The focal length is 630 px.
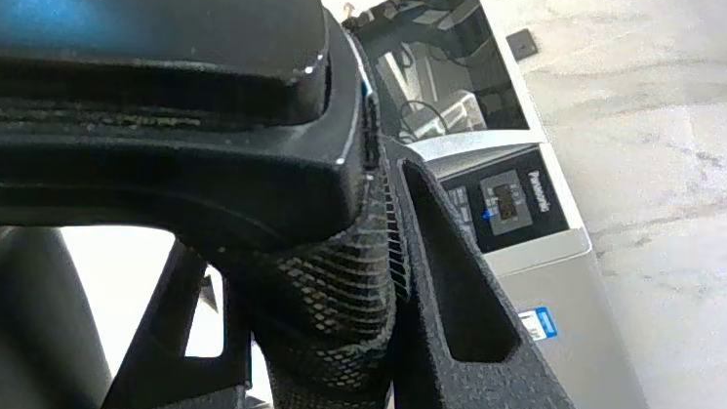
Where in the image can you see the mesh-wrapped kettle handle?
(336,317)

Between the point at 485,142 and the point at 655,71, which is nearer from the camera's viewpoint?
the point at 485,142

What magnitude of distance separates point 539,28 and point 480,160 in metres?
0.865

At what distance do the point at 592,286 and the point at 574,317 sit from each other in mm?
44

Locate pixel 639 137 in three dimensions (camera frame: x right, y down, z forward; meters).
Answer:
(0.420, -0.105, 1.042)

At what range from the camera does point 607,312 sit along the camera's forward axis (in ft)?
1.829

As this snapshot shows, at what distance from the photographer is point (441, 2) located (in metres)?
0.773

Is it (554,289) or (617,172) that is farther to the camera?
(617,172)

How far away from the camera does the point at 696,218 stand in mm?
917

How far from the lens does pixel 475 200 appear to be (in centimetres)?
54.0

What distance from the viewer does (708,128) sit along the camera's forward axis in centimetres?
100.2

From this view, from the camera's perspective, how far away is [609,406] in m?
0.694

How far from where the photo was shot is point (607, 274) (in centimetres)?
90.1

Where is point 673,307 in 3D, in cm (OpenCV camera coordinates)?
(38.0, 12.8, 85.1)

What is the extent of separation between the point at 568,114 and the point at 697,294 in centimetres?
39.3

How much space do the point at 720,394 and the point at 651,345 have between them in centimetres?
8.7

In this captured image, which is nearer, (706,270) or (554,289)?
(554,289)

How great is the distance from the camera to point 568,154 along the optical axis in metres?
1.063
